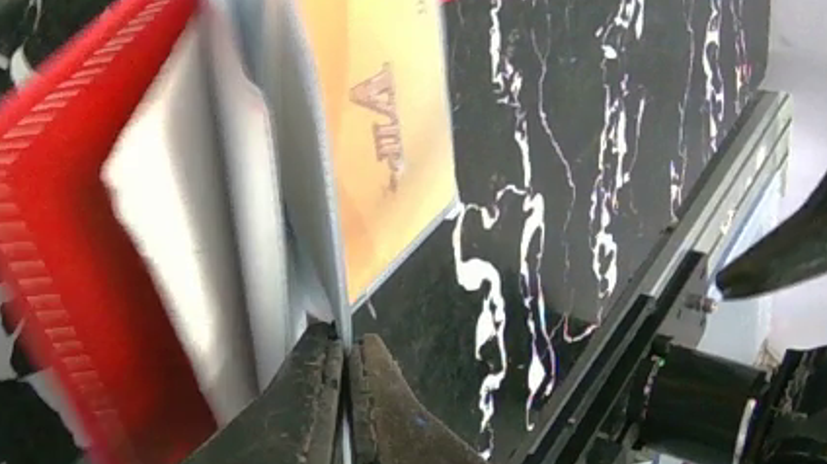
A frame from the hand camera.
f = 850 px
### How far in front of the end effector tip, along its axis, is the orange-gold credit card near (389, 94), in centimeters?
5.9 cm.

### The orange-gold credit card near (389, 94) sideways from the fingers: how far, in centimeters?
Right: 0.9 cm.

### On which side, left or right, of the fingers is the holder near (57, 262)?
Left.

